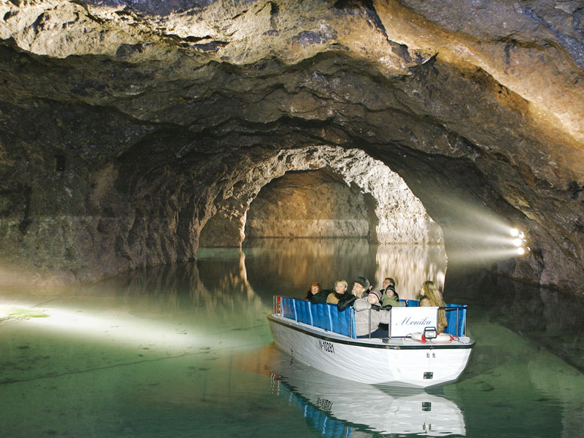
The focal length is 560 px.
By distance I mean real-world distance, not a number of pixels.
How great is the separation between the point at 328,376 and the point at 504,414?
212 cm

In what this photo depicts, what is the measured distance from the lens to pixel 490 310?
12.0 metres

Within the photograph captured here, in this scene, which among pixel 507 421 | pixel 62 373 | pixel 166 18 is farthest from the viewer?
pixel 166 18

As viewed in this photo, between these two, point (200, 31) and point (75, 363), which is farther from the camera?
point (200, 31)

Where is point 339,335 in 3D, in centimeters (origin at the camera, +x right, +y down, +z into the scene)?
(58, 143, 692)

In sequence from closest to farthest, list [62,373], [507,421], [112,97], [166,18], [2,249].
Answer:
[507,421]
[62,373]
[166,18]
[112,97]
[2,249]

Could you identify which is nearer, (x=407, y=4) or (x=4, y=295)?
(x=407, y=4)

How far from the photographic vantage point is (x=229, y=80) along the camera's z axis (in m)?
11.8

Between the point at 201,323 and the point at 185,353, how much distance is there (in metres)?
2.21

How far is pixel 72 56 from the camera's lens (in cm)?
998

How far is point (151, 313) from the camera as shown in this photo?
440 inches

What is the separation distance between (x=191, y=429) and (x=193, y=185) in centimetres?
1673

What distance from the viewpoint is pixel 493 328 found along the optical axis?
33.5 feet

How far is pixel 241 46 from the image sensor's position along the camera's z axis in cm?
948

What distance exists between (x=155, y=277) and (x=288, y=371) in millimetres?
10171

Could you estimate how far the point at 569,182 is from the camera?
1124 cm

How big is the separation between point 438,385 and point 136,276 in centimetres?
1195

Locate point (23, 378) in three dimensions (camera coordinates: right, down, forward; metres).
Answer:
(-3.21, 1.91, 6.68)

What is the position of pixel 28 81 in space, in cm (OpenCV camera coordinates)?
(-529, -276, 1118)

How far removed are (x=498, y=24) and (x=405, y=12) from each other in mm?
1307

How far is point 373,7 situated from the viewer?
8.63m

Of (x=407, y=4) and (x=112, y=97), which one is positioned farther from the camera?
(x=112, y=97)

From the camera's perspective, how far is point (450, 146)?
45.3 feet
